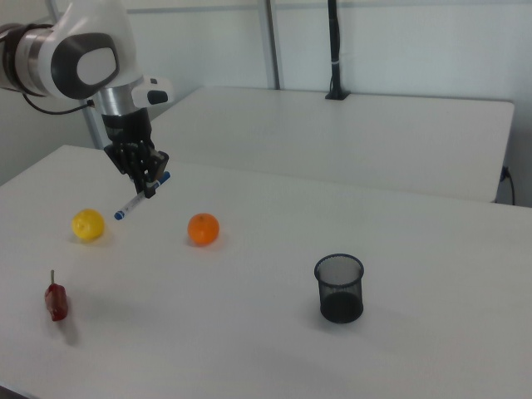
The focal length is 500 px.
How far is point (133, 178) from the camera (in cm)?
92.4
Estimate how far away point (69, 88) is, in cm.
69.5
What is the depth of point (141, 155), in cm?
87.4
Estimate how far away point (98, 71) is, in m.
0.714
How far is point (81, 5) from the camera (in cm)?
71.2
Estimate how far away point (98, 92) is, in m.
0.791
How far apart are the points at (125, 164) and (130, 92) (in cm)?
15.4
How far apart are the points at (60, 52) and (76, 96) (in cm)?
6.3
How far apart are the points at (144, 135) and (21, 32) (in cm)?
23.6
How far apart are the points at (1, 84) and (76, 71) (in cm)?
13.4
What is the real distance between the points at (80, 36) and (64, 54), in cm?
3.8
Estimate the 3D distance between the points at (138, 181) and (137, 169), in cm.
4.7
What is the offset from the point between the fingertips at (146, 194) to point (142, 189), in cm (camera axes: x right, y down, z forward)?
-0.8, -0.9, -0.1
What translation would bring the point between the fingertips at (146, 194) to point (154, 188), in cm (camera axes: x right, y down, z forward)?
1.8, -1.1, -1.9
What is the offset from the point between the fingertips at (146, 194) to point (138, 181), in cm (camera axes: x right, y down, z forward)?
-1.2, -2.3, -1.5
